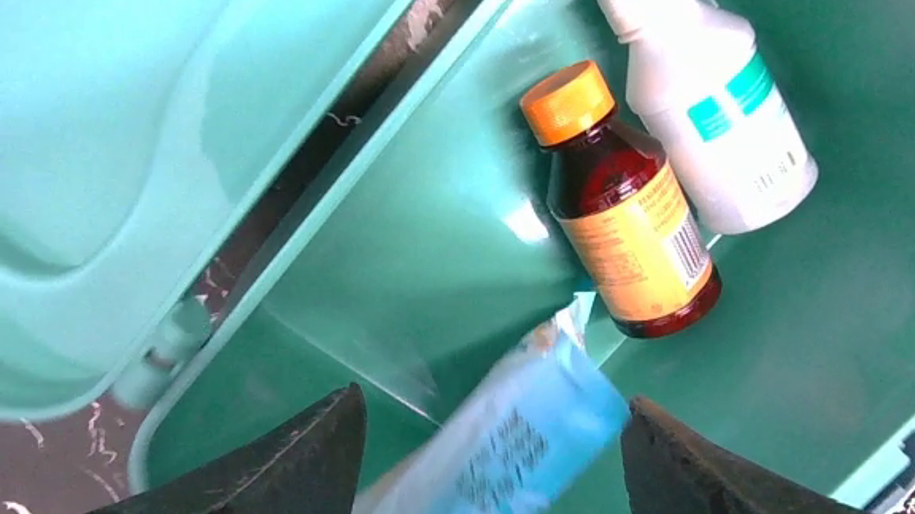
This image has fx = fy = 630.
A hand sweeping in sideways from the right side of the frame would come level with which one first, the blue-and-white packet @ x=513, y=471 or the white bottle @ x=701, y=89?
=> the white bottle
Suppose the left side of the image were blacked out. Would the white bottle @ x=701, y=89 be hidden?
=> no
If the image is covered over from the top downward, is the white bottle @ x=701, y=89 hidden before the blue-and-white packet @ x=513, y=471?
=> yes
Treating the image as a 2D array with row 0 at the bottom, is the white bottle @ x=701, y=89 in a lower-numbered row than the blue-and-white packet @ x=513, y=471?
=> no
